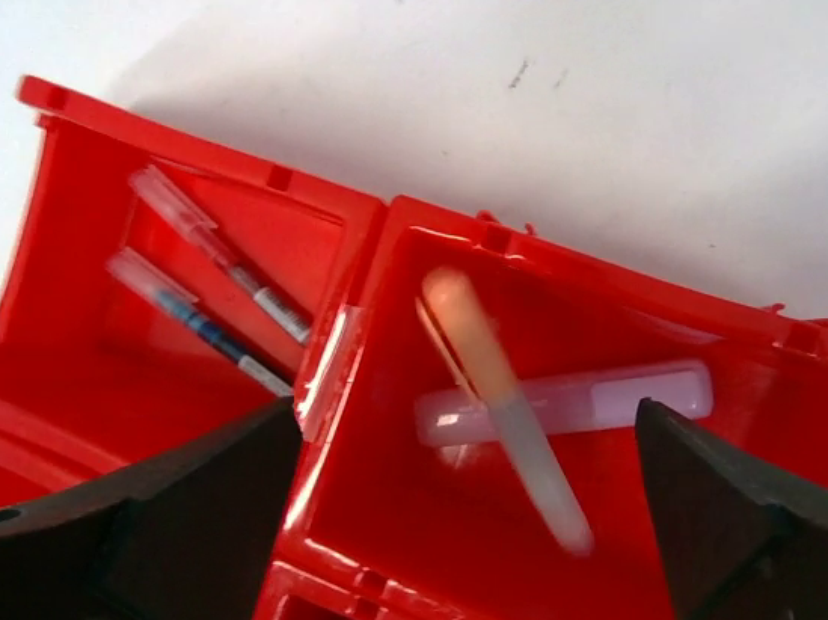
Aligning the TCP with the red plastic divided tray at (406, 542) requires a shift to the left.
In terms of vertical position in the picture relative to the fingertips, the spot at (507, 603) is further down.
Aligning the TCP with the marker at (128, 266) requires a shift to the left.
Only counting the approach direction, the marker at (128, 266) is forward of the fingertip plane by 4.7 inches.
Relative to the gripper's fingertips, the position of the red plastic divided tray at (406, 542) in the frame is lower.
